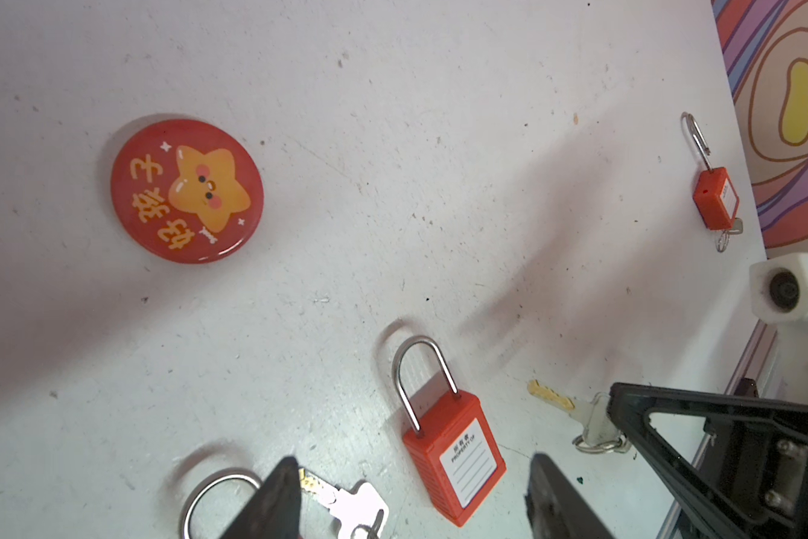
Operator: Would the left-right distance between the padlock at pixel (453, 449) and the red badge start shrinking if the padlock rolled toward the right of the picture? Format: JSON
Robot: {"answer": "no"}
Operator: If only the left half of the picture were blacked out, would the red badge be mostly blacked out too? Format: JSON
Robot: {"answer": "yes"}
